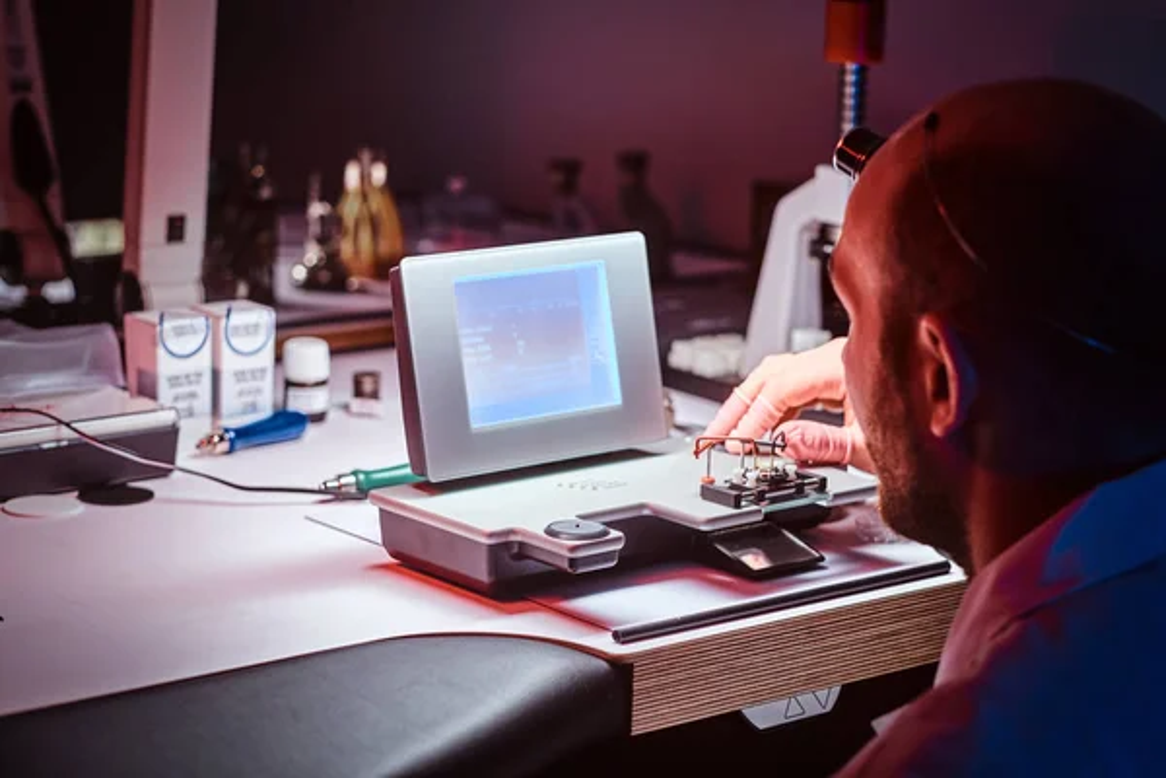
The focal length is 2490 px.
Can you tell how far the glass bottle with stopper near (x=356, y=224) is from the camera? Round it. -> 9 feet
Can you tell whether the white box with label near (x=241, y=356) is broader than 0.08 feet? True or false? -> true
Please check if the small glass bottle near (x=308, y=378)'s width goes beyond 0.3 feet. True or false? -> false
Pick the larger object: the white box with label near (x=241, y=356) or the small glass bottle near (x=308, y=378). -> the white box with label
Out of the small glass bottle near (x=308, y=378) and the white monitor, which is closer in? -> the white monitor
1 foot of clearance, enough for the white monitor? True or false? -> true
What's the distance to the white box with label near (x=241, y=356) from the camera position? Round it. -> 7 feet
